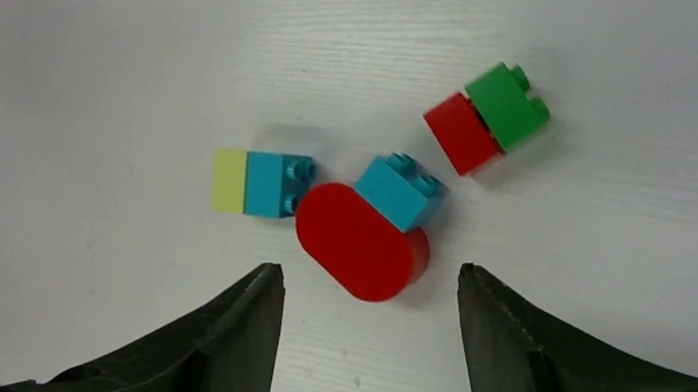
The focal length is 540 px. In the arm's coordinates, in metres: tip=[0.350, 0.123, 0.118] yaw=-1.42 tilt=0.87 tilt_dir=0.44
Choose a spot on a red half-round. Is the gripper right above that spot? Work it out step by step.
Red half-round: pixel (365, 253)
Where the gripper would land: (452, 236)
Error right in the image ≈ -0.033 m
Error up in the image ≈ -0.006 m
Image right, in the arm's axes = (cos(yaw), sin(yaw)) = (cos(-1.42), sin(-1.42)) = (0.150, -0.989)
Image up, in the arm's axes = (-sin(yaw), cos(yaw)) = (0.989, 0.150)
Move = error right × image right + error up × image up = -0.033 × (0.150, -0.989) + (-0.006) × (0.989, 0.150) = (-0.011, 0.032) m
Goal = tip + move = (0.350, 0.123) + (-0.011, 0.032) = (0.339, 0.155) m
Length of the move = √((-0.011)² + 0.032²) = 0.034 m
Lined up (within 0.02 m)? 0.034 ≥ 0.02, so no
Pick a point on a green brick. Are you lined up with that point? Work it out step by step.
Green brick: pixel (513, 115)
Where the gripper would land: (452, 236)
Error right in the image ≈ 0.032 m
Error up in the image ≈ 0.053 m
Image right, in the arm's axes = (cos(yaw), sin(yaw)) = (cos(-1.42), sin(-1.42)) = (0.150, -0.989)
Image up, in the arm's axes = (-sin(yaw), cos(yaw)) = (0.989, 0.150)
Move = error right × image right + error up × image up = 0.032 × (0.150, -0.989) + 0.053 × (0.989, 0.150) = (0.057, -0.024) m
Goal = tip + move = (0.350, 0.123) + (0.057, -0.024) = (0.407, 0.099) m
Length of the move = √(0.057² + (-0.024)²) = 0.062 m
Lined up (within 0.02 m)? 0.062 ≥ 0.02, so no
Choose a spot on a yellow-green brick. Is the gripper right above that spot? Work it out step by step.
Yellow-green brick: pixel (229, 174)
Where the gripper would land: (452, 236)
Error right in the image ≈ -0.105 m
Error up in the image ≈ 0.031 m
Image right, in the arm's axes = (cos(yaw), sin(yaw)) = (cos(-1.42), sin(-1.42)) = (0.150, -0.989)
Image up, in the arm's axes = (-sin(yaw), cos(yaw)) = (0.989, 0.150)
Move = error right × image right + error up × image up = -0.105 × (0.150, -0.989) + 0.031 × (0.989, 0.150) = (0.015, 0.108) m
Goal = tip + move = (0.350, 0.123) + (0.015, 0.108) = (0.365, 0.231) m
Length of the move = √(0.015² + 0.108²) = 0.109 m
Lined up (within 0.02 m)? 0.109 ≥ 0.02, so no
